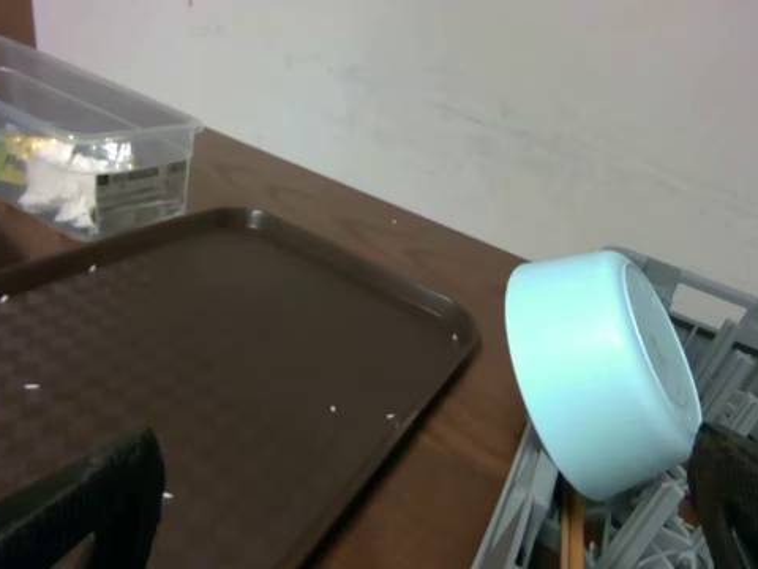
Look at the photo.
Q1. Sideways adjustment for the brown serving tray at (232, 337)?
A1. Close to 146 mm to the left.

Q2. How far forward until the jaws are level with the brown serving tray?
A2. Roughly 252 mm ahead of the tips.

